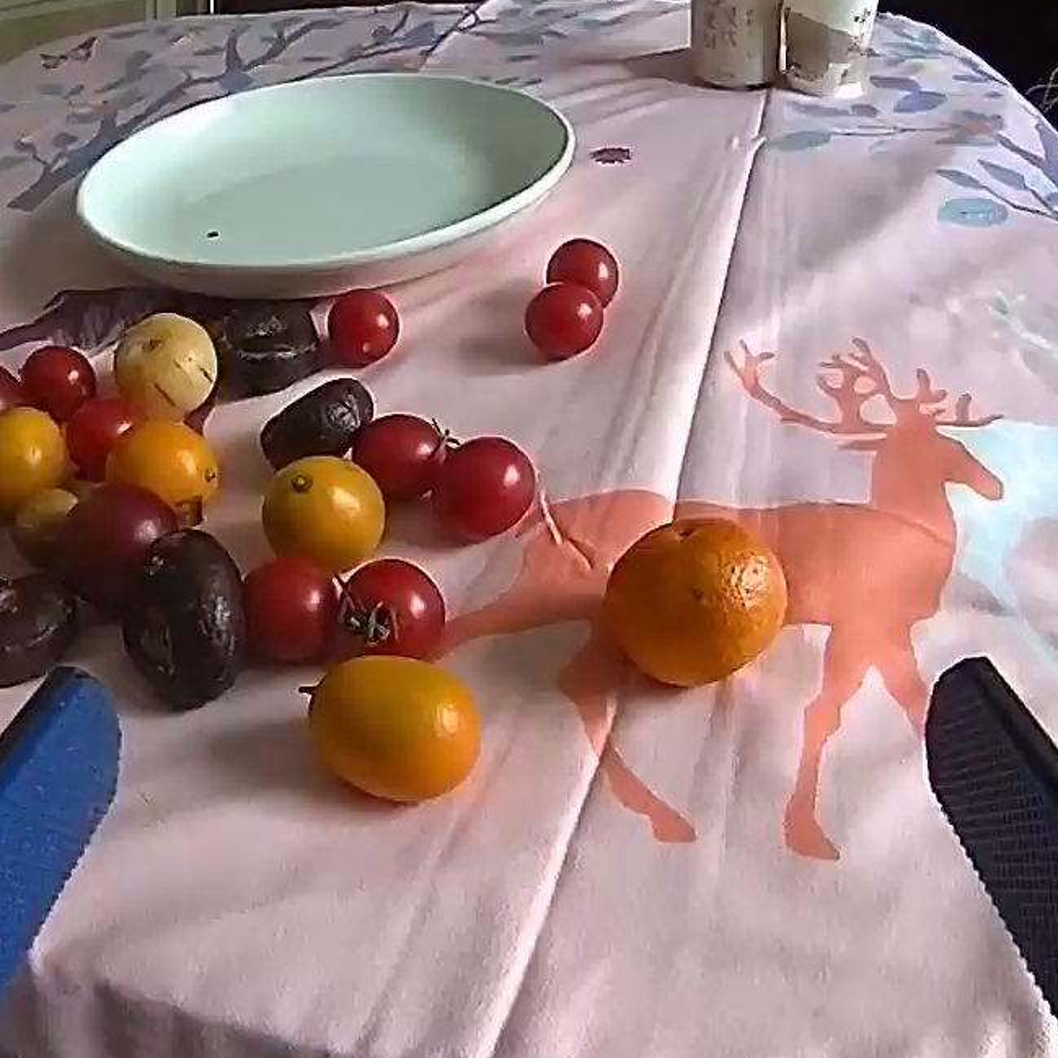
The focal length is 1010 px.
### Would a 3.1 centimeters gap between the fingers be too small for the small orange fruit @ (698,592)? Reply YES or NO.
YES.

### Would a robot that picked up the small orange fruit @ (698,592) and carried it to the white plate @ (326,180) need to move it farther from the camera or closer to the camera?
Farther.

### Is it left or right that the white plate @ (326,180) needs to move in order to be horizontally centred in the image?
Right.

